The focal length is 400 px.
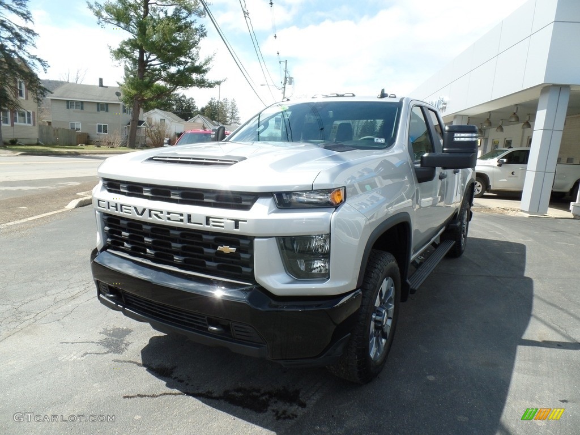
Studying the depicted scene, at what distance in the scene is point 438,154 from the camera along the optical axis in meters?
3.04

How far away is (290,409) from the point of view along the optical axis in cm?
242

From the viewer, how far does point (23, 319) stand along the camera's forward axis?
135 inches

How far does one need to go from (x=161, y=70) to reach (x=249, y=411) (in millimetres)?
38350

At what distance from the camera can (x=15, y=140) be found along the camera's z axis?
34.4 m

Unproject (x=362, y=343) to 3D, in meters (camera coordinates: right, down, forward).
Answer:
(0.43, 0.74, 2.39)

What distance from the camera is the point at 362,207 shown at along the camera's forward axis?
230 centimetres

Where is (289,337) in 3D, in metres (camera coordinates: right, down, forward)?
(0.00, 0.63, 2.12)

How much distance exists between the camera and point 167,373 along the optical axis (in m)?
2.74

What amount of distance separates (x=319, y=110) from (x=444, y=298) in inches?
94.3

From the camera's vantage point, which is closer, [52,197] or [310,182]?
[310,182]

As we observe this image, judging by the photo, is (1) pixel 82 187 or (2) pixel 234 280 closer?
(2) pixel 234 280

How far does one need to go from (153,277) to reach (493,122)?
21.0 metres

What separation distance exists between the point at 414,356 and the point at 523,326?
1357 mm

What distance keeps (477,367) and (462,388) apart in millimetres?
361

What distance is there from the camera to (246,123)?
4.26m

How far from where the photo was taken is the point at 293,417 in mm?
2350

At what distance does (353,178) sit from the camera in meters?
2.31

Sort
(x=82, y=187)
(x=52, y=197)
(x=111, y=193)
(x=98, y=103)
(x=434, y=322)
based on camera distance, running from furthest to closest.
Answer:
(x=98, y=103) > (x=82, y=187) > (x=52, y=197) > (x=434, y=322) > (x=111, y=193)

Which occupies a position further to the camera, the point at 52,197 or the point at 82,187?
the point at 82,187

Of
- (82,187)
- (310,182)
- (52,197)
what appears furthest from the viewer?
(82,187)

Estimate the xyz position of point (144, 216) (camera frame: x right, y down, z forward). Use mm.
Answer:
(-879, -5, 2441)

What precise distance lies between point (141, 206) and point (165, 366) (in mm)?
1172
